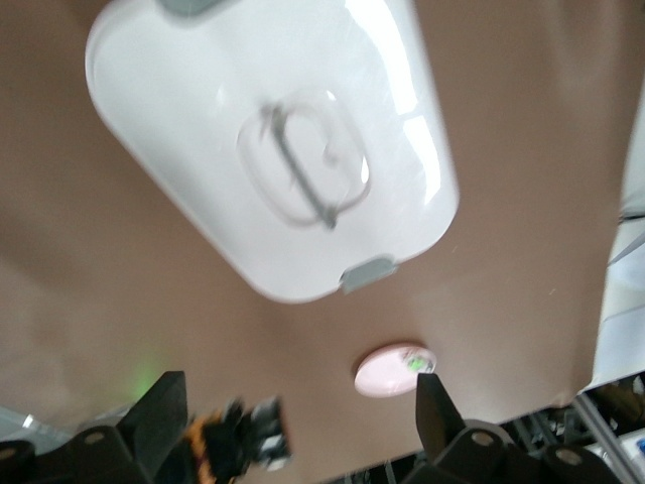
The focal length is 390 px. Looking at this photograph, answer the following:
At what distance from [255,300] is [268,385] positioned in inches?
10.95

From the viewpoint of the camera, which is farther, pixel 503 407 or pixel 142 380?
pixel 503 407

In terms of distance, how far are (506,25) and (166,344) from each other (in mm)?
699

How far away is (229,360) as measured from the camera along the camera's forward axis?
2.496ft

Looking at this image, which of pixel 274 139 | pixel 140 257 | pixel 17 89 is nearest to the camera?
pixel 274 139

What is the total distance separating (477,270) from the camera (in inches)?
27.68

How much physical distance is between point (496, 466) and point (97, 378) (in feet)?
2.678

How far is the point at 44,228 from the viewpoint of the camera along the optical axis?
1.661 ft

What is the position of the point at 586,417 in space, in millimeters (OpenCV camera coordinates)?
(774, 510, 1151)

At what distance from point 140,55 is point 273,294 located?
0.262 meters

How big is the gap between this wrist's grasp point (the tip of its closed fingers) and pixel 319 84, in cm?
22.7

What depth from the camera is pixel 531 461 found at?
102 millimetres

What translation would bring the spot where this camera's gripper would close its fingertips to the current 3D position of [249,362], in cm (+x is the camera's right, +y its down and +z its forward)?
(-14.2, 16.9, 61.2)

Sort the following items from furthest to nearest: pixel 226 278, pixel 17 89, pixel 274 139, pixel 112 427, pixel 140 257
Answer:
pixel 226 278, pixel 140 257, pixel 17 89, pixel 274 139, pixel 112 427

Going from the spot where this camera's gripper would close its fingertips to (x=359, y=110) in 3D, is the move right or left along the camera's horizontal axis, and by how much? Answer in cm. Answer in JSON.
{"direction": "right", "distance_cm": 3.7}

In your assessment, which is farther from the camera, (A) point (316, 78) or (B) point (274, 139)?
(B) point (274, 139)

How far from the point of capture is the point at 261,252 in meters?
0.395

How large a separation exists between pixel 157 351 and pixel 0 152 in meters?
0.407

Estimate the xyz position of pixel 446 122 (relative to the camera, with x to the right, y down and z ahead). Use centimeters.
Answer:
(15.5, -15.9, 49.9)

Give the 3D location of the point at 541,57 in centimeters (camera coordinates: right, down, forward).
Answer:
(25.9, -22.6, 46.3)

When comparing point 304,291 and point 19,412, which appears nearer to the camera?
point 304,291

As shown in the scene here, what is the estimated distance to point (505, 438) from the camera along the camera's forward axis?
108 mm

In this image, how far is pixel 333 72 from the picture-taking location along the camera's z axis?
29.0cm

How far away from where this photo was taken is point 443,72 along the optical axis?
457 millimetres

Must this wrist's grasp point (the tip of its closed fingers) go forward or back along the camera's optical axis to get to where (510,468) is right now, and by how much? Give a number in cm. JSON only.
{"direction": "back", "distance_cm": 6.6}

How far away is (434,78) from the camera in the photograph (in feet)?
1.507

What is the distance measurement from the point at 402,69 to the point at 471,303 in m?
0.578
